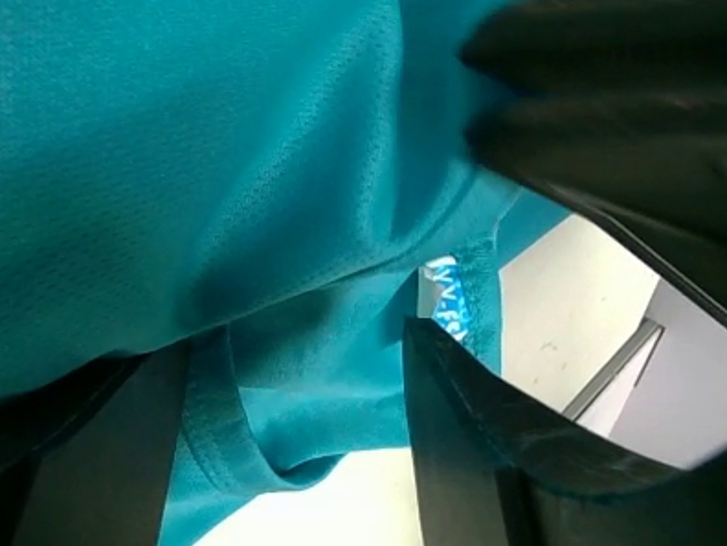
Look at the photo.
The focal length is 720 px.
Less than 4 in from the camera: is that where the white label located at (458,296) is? Nope
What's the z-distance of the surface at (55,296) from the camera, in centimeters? The camera is 9.2 cm from the surface at (55,296).
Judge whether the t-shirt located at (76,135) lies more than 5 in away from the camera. Nope
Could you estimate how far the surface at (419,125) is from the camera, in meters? About 0.122 m.
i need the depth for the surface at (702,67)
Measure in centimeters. Close to 11.9 cm.
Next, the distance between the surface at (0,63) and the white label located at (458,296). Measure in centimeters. roughly 14.4 cm
